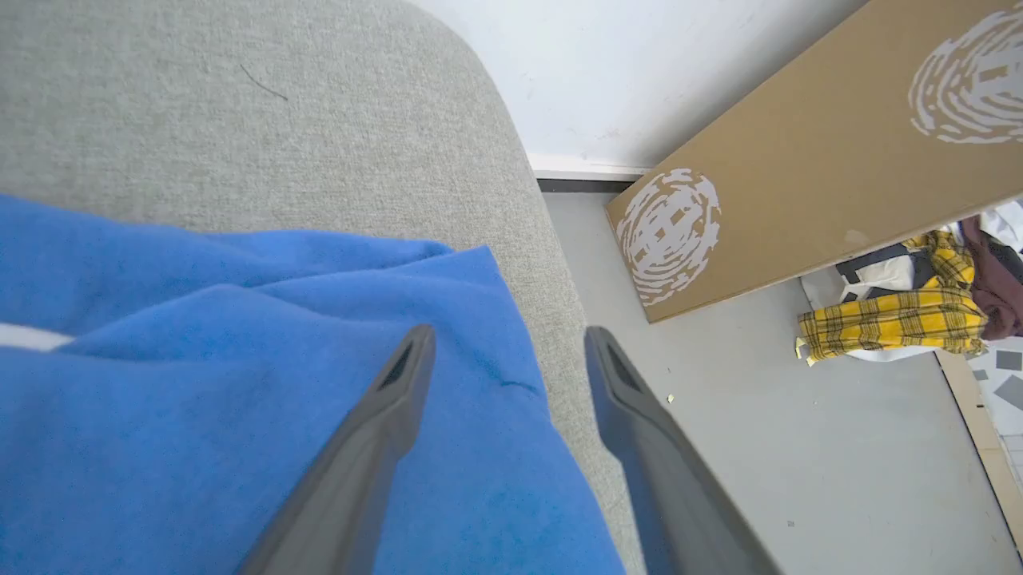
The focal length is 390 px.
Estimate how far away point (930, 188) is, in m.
0.38
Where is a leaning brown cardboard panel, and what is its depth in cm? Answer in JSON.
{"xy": [815, 160], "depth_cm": 46.3}
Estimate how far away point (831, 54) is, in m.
0.43
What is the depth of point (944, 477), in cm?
107.3
